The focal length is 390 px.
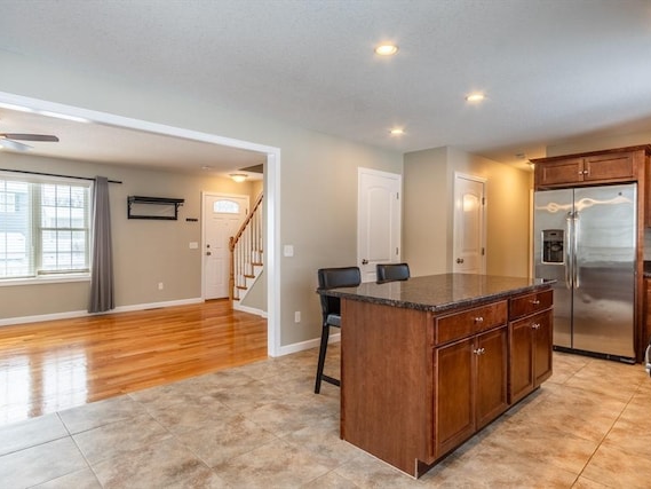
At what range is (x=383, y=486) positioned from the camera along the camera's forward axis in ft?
6.44

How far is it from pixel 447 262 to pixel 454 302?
3.29m

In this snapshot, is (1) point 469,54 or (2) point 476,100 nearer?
(1) point 469,54

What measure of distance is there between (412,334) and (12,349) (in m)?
4.61

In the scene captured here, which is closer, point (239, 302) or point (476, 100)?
point (476, 100)

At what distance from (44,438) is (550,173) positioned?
5.20 metres

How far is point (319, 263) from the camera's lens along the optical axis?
4575 millimetres

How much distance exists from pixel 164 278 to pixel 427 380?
621 centimetres

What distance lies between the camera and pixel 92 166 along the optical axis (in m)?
6.30

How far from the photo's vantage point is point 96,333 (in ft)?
16.7

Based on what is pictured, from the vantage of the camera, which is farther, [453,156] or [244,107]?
[453,156]

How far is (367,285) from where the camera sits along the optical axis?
270 cm

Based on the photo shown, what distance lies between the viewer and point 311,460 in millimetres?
2190

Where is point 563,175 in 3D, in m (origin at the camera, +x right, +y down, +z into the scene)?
(2.67, -0.77, 4.38)

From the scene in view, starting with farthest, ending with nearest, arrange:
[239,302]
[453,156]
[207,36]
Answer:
[239,302]
[453,156]
[207,36]

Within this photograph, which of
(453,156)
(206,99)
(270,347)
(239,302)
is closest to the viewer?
(206,99)

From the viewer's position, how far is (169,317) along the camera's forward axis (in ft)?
20.1

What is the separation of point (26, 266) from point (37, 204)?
940 millimetres

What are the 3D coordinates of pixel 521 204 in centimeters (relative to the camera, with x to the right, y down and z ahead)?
(335, -69, 669)

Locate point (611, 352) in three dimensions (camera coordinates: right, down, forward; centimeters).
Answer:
(295, 111, 402)

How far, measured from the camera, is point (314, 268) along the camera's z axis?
14.8 ft

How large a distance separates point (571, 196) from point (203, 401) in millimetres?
4205

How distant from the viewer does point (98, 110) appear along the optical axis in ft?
9.69
